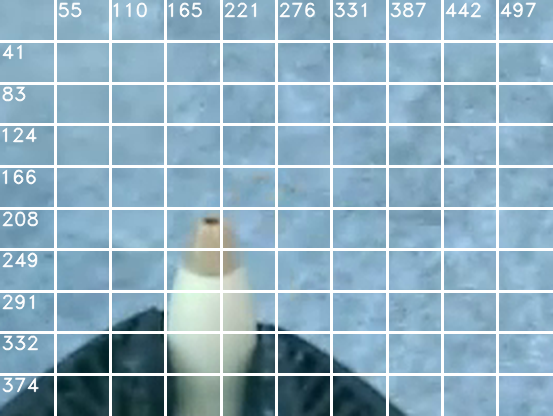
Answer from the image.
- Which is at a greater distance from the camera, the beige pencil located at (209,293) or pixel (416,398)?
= pixel (416,398)
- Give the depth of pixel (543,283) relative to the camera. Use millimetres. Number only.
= 182
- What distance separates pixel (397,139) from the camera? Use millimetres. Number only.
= 180
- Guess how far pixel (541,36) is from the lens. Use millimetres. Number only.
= 172
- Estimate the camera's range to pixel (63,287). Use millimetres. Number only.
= 197
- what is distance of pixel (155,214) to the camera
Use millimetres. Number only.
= 191
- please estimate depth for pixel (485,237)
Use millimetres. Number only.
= 181
